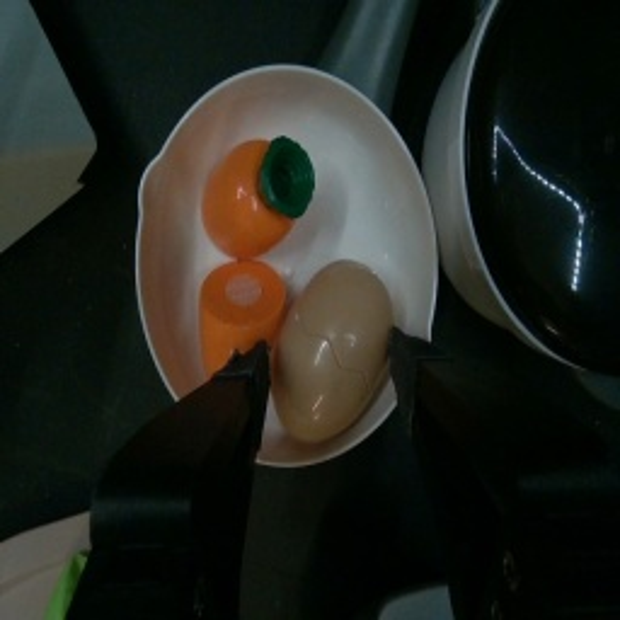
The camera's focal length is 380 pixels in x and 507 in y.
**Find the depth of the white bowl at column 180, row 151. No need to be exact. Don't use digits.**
fourteen centimetres

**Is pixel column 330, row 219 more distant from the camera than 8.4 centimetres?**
yes

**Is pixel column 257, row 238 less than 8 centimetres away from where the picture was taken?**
no

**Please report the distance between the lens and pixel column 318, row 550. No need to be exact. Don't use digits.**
nineteen centimetres

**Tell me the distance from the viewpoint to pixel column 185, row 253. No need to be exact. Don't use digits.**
sixteen centimetres

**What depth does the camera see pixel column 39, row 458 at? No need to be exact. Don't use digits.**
seventeen centimetres

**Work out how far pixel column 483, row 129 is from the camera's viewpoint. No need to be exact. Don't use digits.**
twelve centimetres

